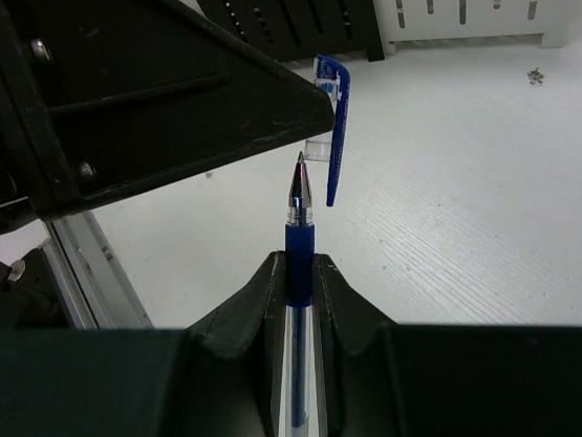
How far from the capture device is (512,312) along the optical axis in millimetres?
302

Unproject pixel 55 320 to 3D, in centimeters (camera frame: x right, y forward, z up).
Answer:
(-24.7, 43.8, -10.7)

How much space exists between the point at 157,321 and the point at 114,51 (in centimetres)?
34.1

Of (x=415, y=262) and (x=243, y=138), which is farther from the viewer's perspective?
(x=415, y=262)

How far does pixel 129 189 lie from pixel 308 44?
0.417 m

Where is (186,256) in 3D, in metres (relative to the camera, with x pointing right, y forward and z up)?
(-0.108, 0.430, -0.039)

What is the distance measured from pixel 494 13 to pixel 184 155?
1.310ft

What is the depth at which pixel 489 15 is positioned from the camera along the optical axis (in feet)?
1.285

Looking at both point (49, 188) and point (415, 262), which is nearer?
point (49, 188)

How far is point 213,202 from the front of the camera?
454mm

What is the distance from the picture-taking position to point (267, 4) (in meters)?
0.432

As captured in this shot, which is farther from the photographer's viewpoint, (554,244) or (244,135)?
(554,244)

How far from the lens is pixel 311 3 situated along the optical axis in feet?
1.401

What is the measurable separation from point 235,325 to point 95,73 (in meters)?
0.073

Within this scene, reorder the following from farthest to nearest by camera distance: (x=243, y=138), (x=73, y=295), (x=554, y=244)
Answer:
(x=73, y=295) → (x=554, y=244) → (x=243, y=138)

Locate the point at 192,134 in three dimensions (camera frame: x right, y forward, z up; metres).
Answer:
(-0.028, 0.115, 0.024)

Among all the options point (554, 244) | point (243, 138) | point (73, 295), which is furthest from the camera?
point (73, 295)

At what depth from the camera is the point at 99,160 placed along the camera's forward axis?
107 millimetres

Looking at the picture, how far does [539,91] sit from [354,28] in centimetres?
19.7

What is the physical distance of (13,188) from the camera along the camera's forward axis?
0.092m

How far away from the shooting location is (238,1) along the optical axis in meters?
0.435

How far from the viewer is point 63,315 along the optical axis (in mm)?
441

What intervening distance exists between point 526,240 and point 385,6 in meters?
0.272
